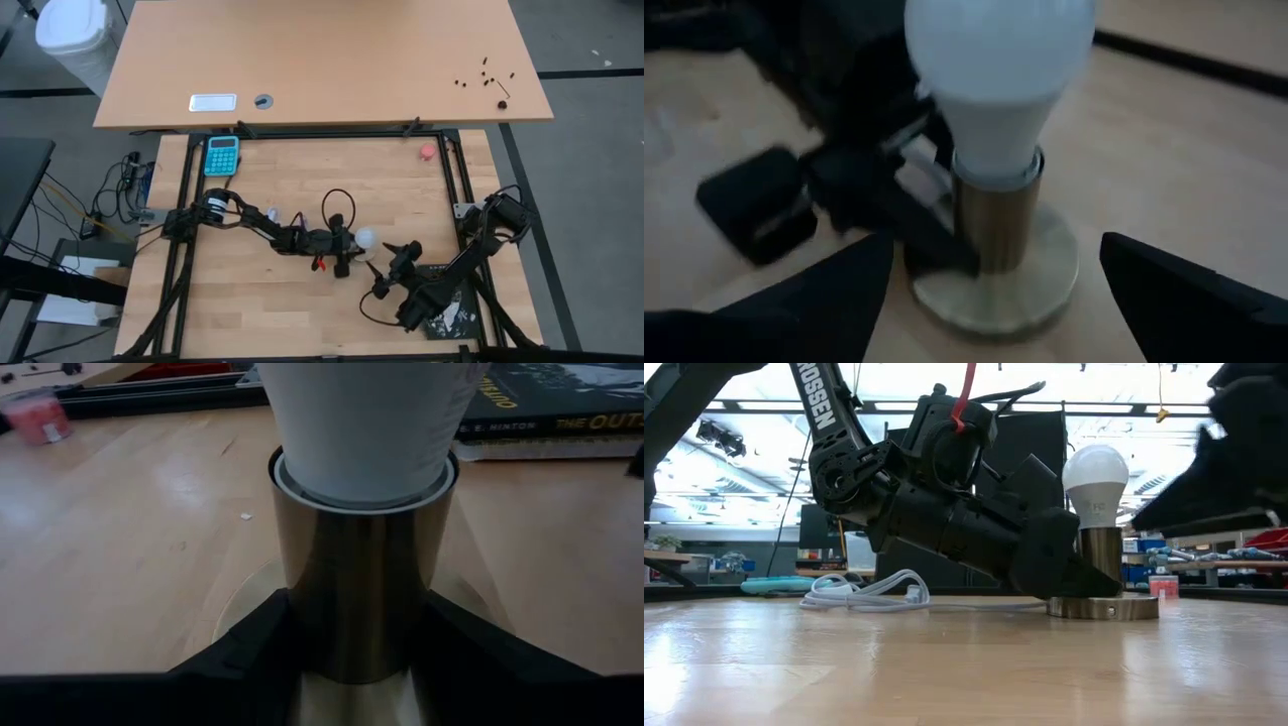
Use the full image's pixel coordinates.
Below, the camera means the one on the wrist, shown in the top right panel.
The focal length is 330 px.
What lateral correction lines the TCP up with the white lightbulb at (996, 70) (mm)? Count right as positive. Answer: -2
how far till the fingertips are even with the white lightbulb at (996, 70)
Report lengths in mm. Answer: 10
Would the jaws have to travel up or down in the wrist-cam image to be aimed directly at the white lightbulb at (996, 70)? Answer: up
